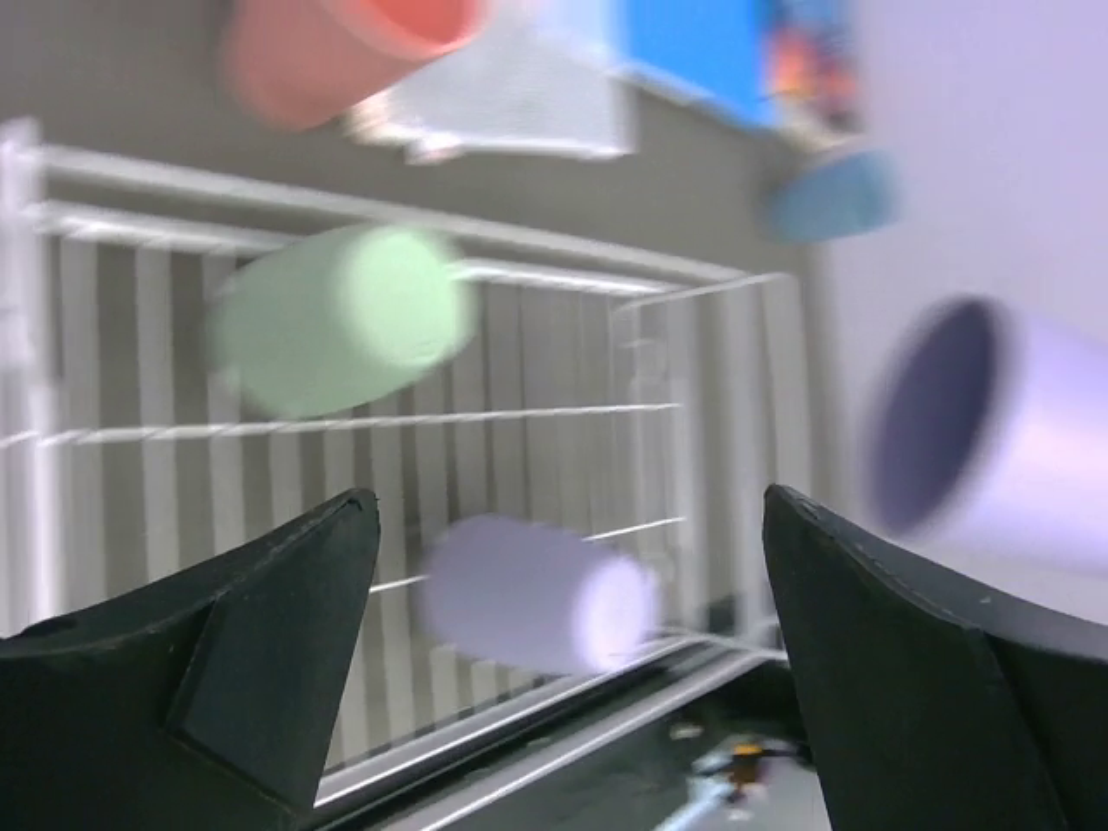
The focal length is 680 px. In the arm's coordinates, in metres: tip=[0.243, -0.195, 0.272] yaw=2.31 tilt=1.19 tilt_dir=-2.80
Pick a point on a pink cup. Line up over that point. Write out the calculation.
Pink cup: pixel (302, 59)
Where the gripper would land: (213, 513)
Error right in the image ≈ -0.004 m
Error up in the image ≈ 0.199 m
Image right, in the arm's axes = (cos(yaw), sin(yaw)) = (cos(2.31), sin(2.31)) = (-0.674, 0.739)
Image up, in the arm's axes = (-sin(yaw), cos(yaw)) = (-0.739, -0.674)
Move = error right * image right + error up * image up = -0.004 * (-0.674, 0.739) + 0.199 * (-0.739, -0.674) = (-0.144, -0.137) m
New position = tip + move = (0.243, -0.195) + (-0.144, -0.137) = (0.099, -0.332) m
Distance to move = sqrt((-0.144)^2 + (-0.137)^2) = 0.199 m
Lined up before the move (within 0.02 m)? 0.199 >= 0.02, so no
